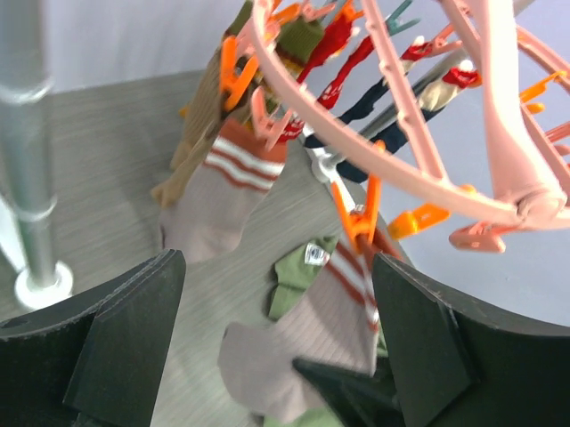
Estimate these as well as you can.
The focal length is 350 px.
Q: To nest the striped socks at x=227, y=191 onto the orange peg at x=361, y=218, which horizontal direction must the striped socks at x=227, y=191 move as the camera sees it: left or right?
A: right
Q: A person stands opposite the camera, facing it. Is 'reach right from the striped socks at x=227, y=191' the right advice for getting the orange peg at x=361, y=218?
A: no
